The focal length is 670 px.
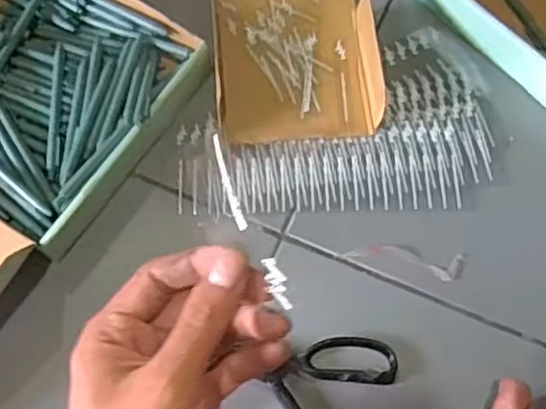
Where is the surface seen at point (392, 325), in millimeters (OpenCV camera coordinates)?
(110, 112, 622)

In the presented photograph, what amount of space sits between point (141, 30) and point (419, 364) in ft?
1.40

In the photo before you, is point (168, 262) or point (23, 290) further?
point (23, 290)

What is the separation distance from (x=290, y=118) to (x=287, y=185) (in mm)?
74

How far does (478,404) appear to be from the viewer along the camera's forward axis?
590mm

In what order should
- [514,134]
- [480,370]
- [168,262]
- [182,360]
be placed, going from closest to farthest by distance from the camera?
[182,360]
[168,262]
[480,370]
[514,134]

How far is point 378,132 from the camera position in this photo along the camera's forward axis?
0.68 m

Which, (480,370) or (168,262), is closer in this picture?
(168,262)

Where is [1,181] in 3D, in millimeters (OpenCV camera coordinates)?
(-249, -21, 618)

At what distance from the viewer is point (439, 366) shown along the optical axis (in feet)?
1.99

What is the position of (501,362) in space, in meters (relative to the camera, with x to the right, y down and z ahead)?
(0.202, 0.140, 0.597)

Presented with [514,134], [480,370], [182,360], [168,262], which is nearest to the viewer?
[182,360]

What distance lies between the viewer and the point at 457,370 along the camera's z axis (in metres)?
0.60

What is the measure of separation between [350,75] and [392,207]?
0.493 ft

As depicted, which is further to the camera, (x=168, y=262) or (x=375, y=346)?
(x=375, y=346)

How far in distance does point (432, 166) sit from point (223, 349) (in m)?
0.41

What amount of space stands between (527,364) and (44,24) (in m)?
0.58

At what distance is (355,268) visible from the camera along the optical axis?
2.089ft

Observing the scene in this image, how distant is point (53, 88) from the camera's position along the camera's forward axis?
0.66 meters

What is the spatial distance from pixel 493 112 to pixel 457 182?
3.55 inches

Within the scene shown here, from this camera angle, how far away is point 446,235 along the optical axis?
64.5cm

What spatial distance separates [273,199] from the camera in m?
0.66

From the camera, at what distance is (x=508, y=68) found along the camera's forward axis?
0.70 m
